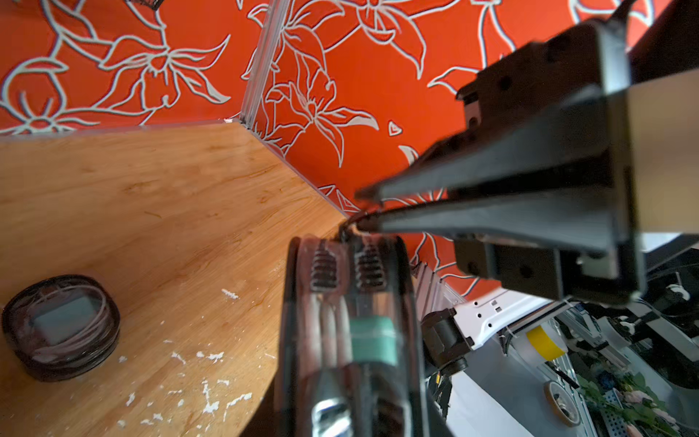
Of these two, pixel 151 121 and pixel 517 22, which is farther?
pixel 151 121

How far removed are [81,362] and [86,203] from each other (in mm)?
248

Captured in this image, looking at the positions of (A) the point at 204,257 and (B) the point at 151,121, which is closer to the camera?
(A) the point at 204,257

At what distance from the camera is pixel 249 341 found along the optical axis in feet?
1.217

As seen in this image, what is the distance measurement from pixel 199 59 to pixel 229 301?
55.8 centimetres

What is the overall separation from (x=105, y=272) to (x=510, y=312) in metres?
0.611

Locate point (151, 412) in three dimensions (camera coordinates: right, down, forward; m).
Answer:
(-0.226, 0.211, 0.274)

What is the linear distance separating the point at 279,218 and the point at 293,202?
3.06 inches

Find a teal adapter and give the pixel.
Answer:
(372, 339)

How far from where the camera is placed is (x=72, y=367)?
25.1 centimetres

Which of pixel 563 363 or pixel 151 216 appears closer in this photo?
pixel 151 216

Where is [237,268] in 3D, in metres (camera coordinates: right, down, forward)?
(-0.208, 0.096, 0.440)

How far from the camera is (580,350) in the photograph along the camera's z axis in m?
1.048

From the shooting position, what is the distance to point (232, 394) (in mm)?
318

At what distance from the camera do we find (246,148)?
2.286ft

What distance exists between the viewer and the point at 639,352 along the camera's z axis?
1025 mm

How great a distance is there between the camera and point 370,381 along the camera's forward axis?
0.065 meters

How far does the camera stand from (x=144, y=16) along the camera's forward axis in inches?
18.42
